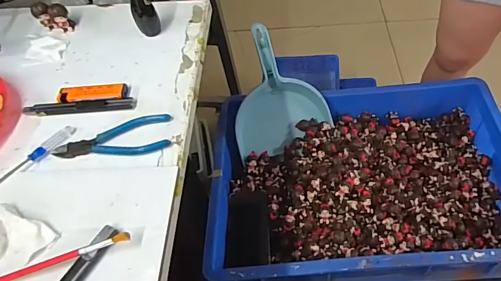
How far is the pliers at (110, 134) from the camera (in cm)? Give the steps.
Edge pixels: (58, 157), (165, 140)
Actual size parallel to the image plane ≈ 12.6 cm
Apparent size = √((165 − 58)² + (157 − 140)²) = 108 px
Focal length ≈ 400 px
Distance = focal length × actual size ÷ apparent size = 400 × 12.6 ÷ 108 = 46.7 cm
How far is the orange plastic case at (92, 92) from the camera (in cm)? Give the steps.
Edge pixels: (57, 96), (129, 90)
Actual size parallel to the image plane ≈ 9.0 cm
Apparent size = √((129 − 57)² + (96 − 90)²) = 72 px
Distance = focal length × actual size ÷ apparent size = 400 × 9.0 ÷ 72 = 50.0 cm
